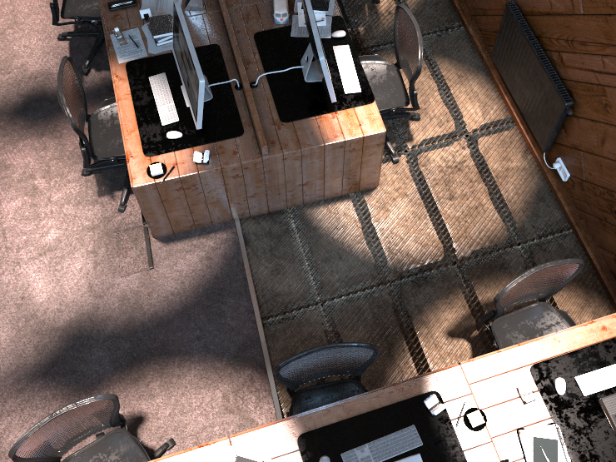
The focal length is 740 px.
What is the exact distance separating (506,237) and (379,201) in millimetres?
992

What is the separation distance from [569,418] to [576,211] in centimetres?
189

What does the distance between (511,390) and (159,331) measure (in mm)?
2400

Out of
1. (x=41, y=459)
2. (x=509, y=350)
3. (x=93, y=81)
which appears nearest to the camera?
(x=41, y=459)

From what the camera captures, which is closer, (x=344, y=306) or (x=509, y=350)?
(x=509, y=350)

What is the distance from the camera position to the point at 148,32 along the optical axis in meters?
5.45

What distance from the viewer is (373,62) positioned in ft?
18.4

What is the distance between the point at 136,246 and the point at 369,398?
7.22ft

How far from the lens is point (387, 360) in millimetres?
5040

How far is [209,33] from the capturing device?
544 cm

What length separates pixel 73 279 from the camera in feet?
17.5

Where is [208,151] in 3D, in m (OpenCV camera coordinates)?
(-0.66, -0.52, 4.89)

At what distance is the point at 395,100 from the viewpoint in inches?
216

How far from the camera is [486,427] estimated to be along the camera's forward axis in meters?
4.09

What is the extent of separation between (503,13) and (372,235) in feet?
6.78

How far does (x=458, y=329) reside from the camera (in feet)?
16.8

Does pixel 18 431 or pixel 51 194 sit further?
pixel 51 194

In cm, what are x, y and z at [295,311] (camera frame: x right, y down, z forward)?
(-9, 57, 521)

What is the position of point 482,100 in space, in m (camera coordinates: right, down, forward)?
(1.44, -1.08, 6.05)

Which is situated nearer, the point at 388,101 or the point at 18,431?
the point at 18,431

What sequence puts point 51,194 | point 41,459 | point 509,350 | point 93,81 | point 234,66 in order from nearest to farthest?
point 41,459
point 509,350
point 234,66
point 51,194
point 93,81

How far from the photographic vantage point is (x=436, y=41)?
20.9ft

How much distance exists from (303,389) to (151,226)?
1.69m
